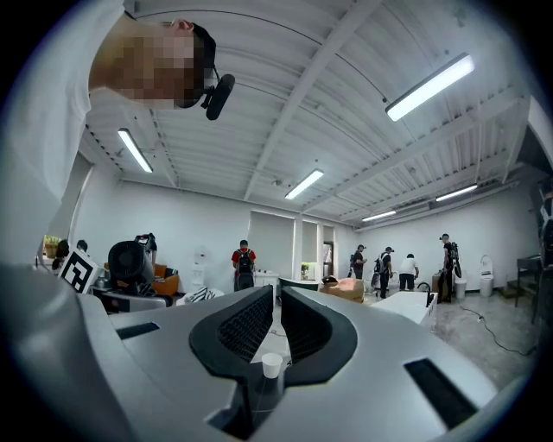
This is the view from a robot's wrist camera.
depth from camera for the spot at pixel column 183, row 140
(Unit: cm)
171 centimetres
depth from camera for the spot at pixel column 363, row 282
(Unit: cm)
287 centimetres
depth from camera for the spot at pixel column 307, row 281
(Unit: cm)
360 centimetres
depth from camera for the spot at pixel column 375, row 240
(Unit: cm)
426 centimetres
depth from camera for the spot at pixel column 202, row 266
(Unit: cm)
262 centimetres
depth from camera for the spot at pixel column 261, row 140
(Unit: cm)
181 centimetres
